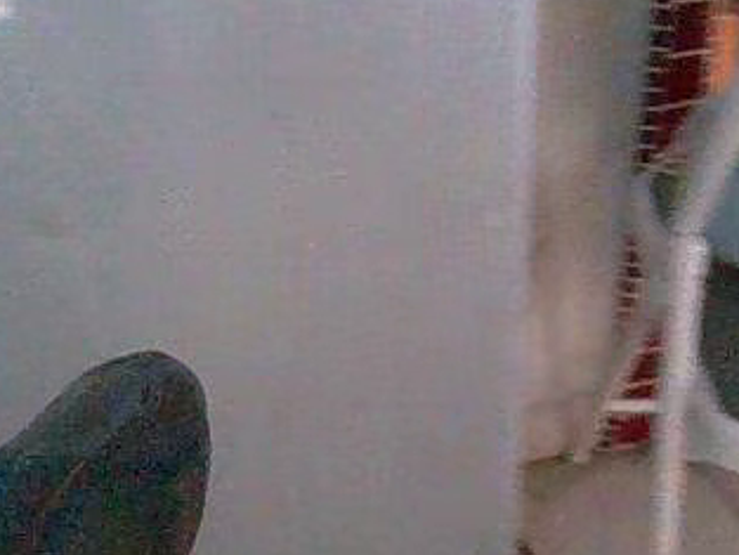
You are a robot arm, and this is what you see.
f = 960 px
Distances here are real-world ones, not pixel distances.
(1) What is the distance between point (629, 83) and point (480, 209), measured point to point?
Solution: Approx. 20.4 inches.
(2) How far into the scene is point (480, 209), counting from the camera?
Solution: Approx. 18.4 inches.
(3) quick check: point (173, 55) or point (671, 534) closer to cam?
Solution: Point (173, 55).
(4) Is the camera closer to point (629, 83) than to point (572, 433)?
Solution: Yes.
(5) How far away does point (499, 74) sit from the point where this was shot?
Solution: Approx. 17.3 inches.
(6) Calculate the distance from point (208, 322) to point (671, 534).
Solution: Approx. 17.7 inches.
